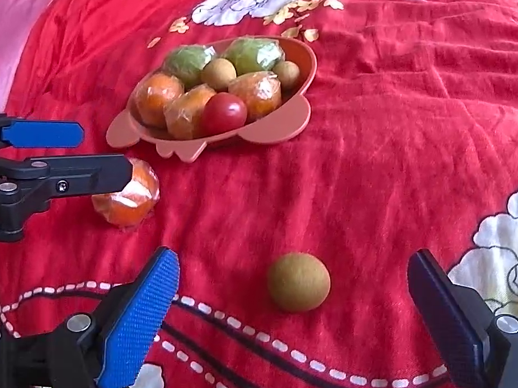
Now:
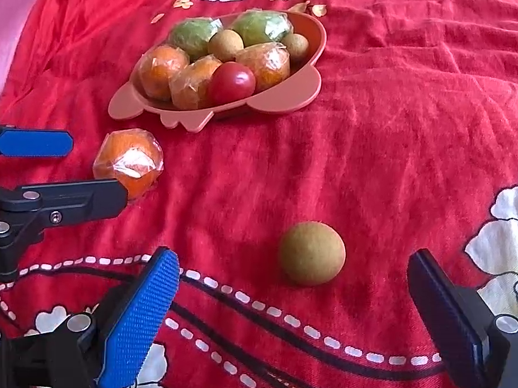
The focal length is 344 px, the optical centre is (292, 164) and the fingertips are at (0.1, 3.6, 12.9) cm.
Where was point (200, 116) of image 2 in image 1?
[194, 146]
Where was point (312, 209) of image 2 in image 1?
[301, 239]
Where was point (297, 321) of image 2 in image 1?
[285, 346]
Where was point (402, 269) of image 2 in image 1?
[385, 296]
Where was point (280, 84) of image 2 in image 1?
[271, 114]
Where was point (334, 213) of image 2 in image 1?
[322, 242]
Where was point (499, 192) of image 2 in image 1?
[482, 220]
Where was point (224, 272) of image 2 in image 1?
[217, 298]
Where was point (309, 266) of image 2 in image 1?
[295, 295]
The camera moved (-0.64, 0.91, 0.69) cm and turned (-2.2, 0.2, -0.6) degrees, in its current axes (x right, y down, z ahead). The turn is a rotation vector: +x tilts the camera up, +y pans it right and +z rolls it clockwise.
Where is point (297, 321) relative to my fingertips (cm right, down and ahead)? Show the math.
In image 1: (285, 346)
Lens distortion: too large to triangulate
Depth by eye ≈ 12.7 cm
Right of the camera ≈ 0.2 cm
Down from the camera ≈ 6.3 cm
Offset = (right, down, depth) − fingertips = (0.2, 6.3, 12.7) − (0.1, 3.6, 12.9) = (0.1, 2.7, -0.2) cm
If I closed now, would that point be between the fingertips? no
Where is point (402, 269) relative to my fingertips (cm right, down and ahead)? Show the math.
In image 1: (385, 296)
Lens distortion: large, but it mostly cancels out here
Corrected for the turn = (385, 296) rotated by (2.2, -0.2, 0.6) degrees = (381, 282)
Disparity in x = 381 − 402 = -21 px
Pixels from centre = 381 − 292 = 89 px
Depth = (focal length × move right − pixels from centre × move ahead) ÷ disparity = (344 × (-0.64) − 89 × 0.69) ÷ (-21) = (-220.16 − 61.41) ÷ (-21) = -281.57 ÷ (-21) = 13.4 cm
Right of the camera ≈ 4.6 cm
Down from the camera ≈ 4.4 cm
Offset = (right, down, depth) − fingertips = (4.6, 4.4, 13.4) − (0.1, 3.6, 12.9) = (4.5, 0.8, 0.5) cm
If I closed now, would that point be between the fingertips? maybe
